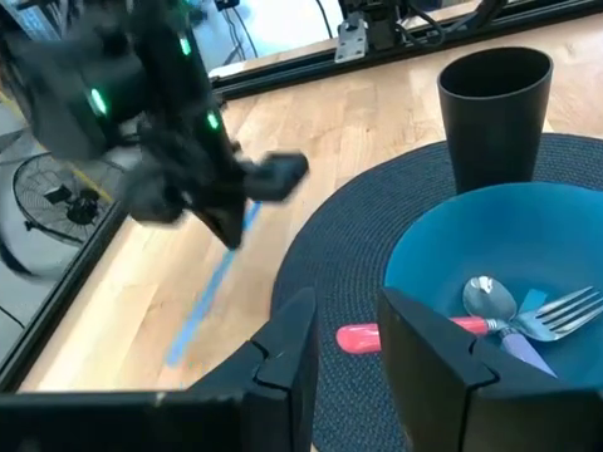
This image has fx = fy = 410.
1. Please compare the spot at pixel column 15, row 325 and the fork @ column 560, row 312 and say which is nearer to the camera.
the fork @ column 560, row 312
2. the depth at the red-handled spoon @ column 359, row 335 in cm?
22.0 cm
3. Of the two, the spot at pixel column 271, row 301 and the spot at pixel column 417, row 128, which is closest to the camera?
the spot at pixel column 271, row 301
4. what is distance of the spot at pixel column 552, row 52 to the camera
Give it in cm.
52.7 cm
